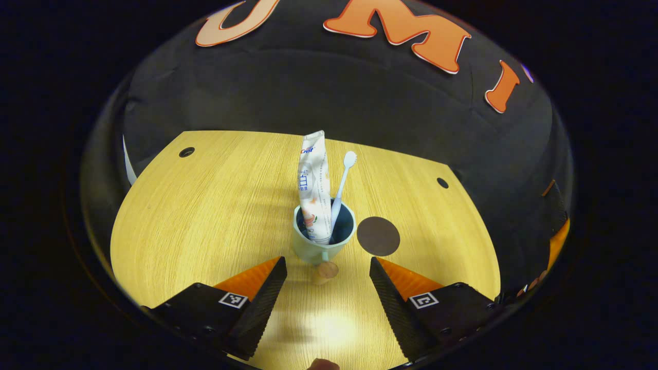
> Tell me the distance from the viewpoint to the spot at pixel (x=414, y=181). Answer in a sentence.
The spot at pixel (x=414, y=181) has a depth from the camera of 49.0 centimeters.
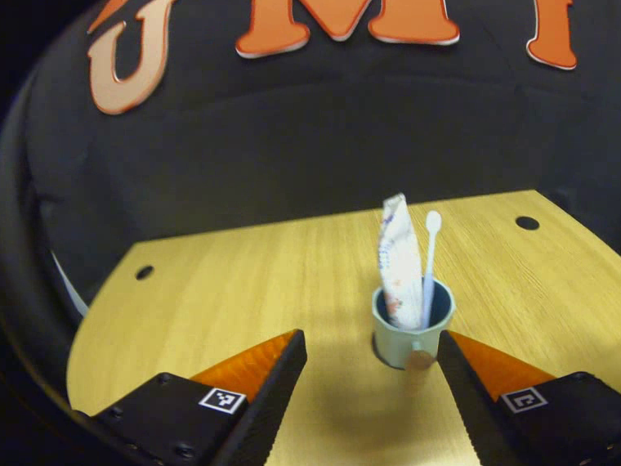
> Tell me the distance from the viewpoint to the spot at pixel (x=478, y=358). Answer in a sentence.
The spot at pixel (x=478, y=358) has a depth from the camera of 9.3 centimeters.
